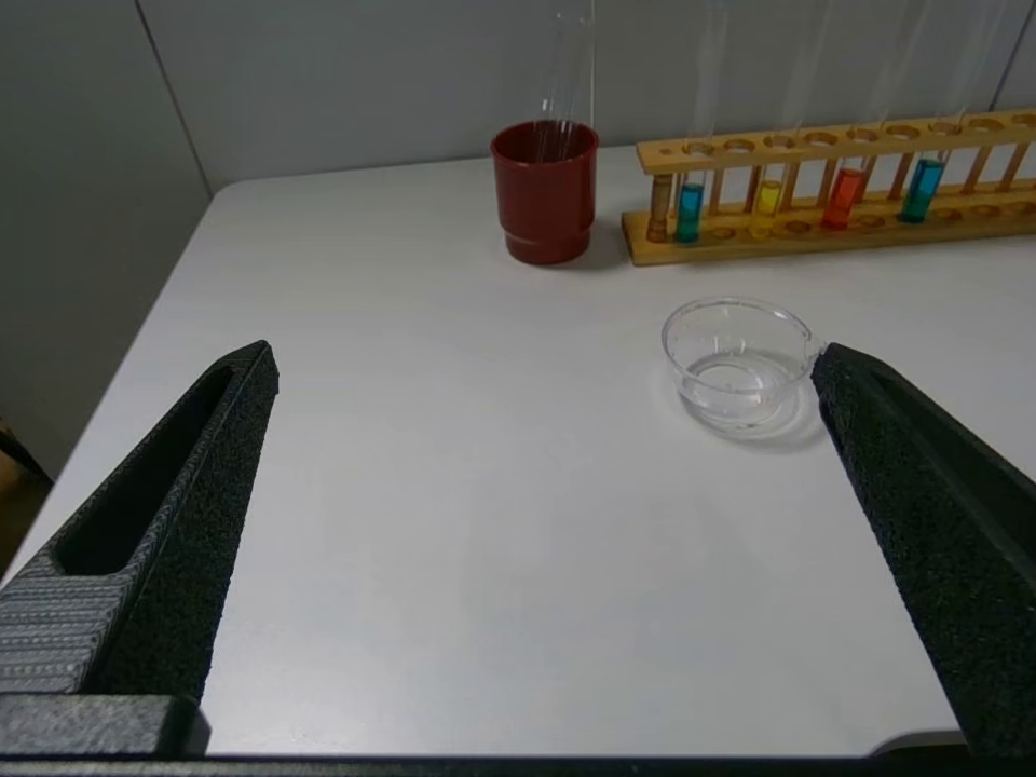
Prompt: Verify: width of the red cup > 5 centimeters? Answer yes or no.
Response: yes

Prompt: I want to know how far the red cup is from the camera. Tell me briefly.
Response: 50.5 centimeters, roughly.

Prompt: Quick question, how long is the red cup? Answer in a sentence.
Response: It's 11.3 centimeters long.

